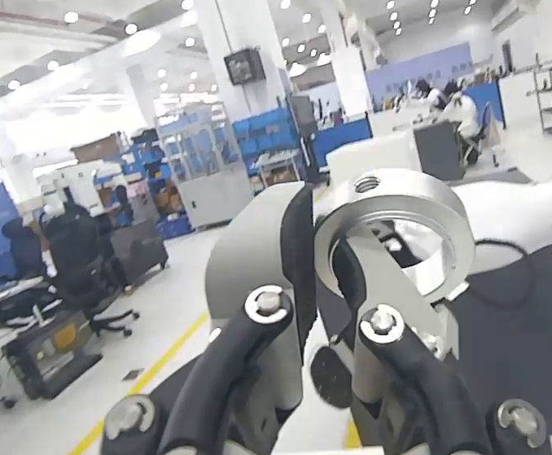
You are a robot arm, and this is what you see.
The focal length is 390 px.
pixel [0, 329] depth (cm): 331
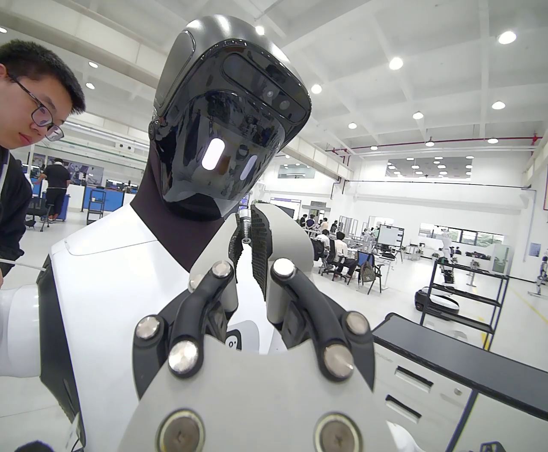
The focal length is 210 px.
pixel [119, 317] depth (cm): 18
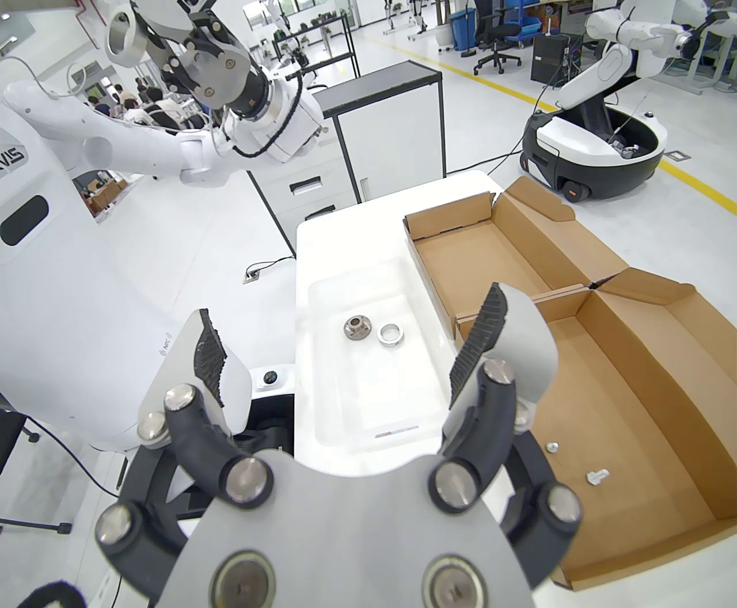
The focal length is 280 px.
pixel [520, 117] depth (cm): 245
